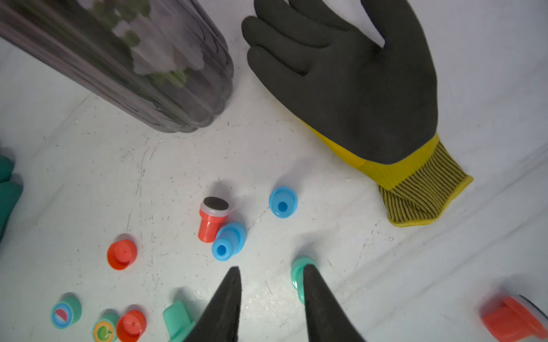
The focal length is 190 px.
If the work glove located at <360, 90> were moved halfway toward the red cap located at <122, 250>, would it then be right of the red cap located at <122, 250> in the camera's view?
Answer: Yes.
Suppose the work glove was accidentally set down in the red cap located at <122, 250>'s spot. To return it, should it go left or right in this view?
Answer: Right.
